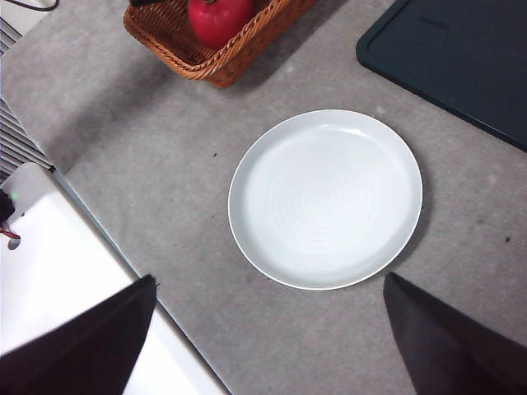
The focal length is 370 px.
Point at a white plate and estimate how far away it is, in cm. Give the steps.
Pixel: (325, 198)
Edges: (228, 200), (422, 200)
Span in the image = 422 − 228 = 194 px
Real span ≈ 18.5 cm
Depth = focal length × real span / span in the image = 370 × 18.5 / 194 = 35.3 cm
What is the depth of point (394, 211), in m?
0.34
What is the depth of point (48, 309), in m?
0.42
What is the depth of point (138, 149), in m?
0.47
